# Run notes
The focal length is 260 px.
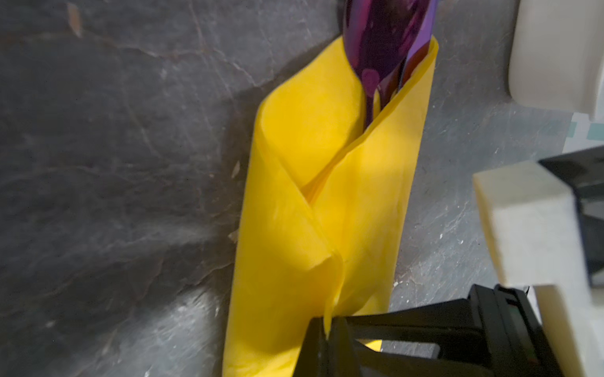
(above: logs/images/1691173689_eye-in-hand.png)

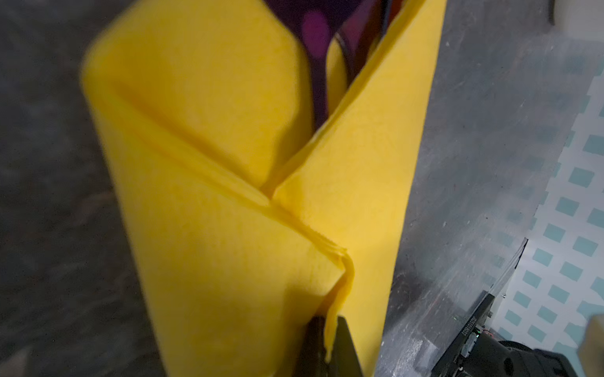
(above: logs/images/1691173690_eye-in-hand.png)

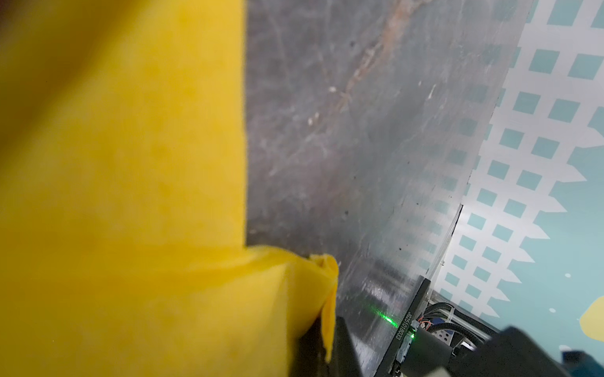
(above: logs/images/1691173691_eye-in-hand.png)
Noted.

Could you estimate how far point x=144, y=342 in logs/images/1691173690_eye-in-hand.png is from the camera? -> 66 mm
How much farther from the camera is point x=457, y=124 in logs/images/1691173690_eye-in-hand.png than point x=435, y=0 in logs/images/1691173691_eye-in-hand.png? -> 45 mm
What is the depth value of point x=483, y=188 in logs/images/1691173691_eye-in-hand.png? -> 497 mm
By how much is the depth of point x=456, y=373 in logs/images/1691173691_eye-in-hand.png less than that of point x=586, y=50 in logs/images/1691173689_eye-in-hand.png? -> 98 mm
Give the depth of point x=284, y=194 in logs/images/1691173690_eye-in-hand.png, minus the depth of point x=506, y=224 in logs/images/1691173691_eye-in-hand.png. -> -427 mm
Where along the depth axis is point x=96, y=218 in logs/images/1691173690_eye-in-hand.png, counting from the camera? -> 51 mm
